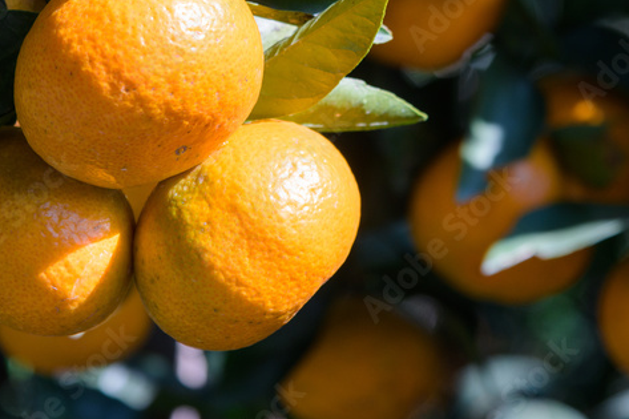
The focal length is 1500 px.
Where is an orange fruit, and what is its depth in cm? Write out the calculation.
Pixel: (138, 73)
Opposite edges: (24, 132), (250, 15)
Span in the image = sqrt((250 - 24)^2 + (132 - 15)^2) = 254 px
Physical span ≈ 6.5 cm
Distance from the camera = focal length * physical span / span in the image = 1500 * 6.5 / 254 = 38.4 cm
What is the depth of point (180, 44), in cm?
37.8
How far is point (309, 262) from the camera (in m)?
0.413
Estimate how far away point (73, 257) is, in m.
0.400
